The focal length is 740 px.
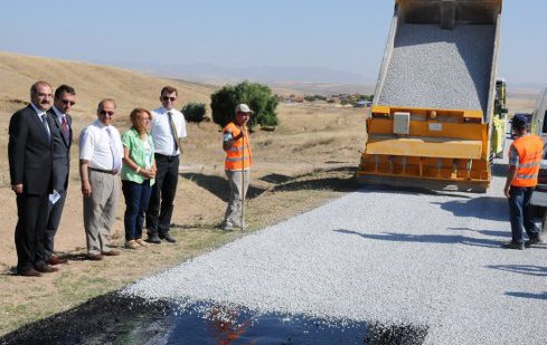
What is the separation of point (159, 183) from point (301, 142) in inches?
1067

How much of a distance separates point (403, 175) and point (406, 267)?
668cm

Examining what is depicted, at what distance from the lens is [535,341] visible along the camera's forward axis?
5556mm

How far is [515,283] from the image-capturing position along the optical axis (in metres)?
7.38

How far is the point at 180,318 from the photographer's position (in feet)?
19.7

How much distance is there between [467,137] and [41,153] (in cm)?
906

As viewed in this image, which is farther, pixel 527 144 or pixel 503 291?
pixel 527 144

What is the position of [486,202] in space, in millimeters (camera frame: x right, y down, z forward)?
(3900, 553, 13642)

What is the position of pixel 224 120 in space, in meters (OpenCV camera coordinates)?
(-3.24, -3.46, 48.69)

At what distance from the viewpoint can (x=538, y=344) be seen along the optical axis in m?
5.48

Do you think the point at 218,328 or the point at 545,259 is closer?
the point at 218,328

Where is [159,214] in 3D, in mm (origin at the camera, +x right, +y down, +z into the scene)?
(-1463, 544, 9494)

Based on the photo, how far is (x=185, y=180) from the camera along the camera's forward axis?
19256mm

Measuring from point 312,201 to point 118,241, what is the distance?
178 inches

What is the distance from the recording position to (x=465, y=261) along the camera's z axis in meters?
8.38

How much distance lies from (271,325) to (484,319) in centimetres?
175

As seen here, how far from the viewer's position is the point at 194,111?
170 ft

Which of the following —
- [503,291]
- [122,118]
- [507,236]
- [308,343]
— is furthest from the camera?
[122,118]

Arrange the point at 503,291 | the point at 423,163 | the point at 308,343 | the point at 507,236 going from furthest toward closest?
the point at 423,163, the point at 507,236, the point at 503,291, the point at 308,343

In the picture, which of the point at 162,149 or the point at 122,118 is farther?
the point at 122,118

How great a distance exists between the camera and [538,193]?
11262 mm

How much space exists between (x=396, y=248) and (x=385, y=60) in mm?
7074

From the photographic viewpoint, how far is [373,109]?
1443 cm
